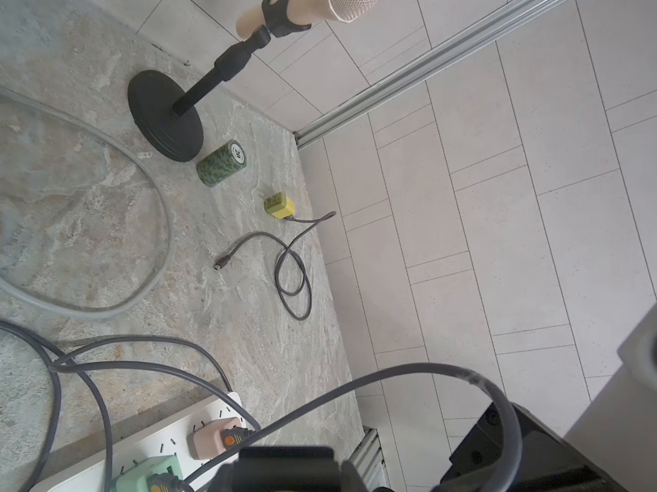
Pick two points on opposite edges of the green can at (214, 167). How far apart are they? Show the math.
Real span ≈ 7.5 cm
Edges: (199, 177), (243, 149)
Span in pixels = √((243 − 199)² + (177 − 149)²) = 52 px
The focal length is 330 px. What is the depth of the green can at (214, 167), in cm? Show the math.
Depth = focal length × real span ÷ span in pixels = 330 × 7.5 ÷ 52 = 47.6 cm
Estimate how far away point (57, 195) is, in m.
0.32
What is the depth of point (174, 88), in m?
0.46
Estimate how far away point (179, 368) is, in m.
0.39
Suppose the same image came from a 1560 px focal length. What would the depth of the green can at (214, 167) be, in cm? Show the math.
Depth = focal length × real span ÷ span in pixels = 1560 × 7.5 ÷ 52 = 225.0 cm
